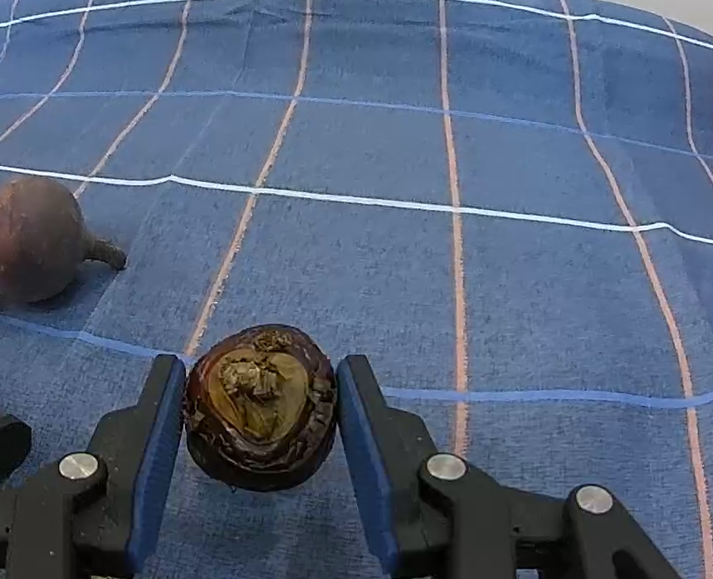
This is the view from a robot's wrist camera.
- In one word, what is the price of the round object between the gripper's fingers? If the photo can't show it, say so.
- Unknown
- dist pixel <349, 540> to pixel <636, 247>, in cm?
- 17.1 cm
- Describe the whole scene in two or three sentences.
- A black gripper with blue pads holds a round, dark brown object with a dried, leafy-looking top. Another round, reddish-brown object with a short stem lies to the left. Both are over a blue cloth with white, orange and light blue lines.
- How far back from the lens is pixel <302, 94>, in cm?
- 28.3 cm
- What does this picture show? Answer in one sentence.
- It shows a gripper holding a dark, round, fruit-like object above a blue checked cloth, with another round object off to the left.
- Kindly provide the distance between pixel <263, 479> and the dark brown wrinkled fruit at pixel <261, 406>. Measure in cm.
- 1.6 cm
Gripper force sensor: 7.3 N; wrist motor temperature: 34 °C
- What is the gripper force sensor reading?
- The gripper force sensor reads 7.3 N.
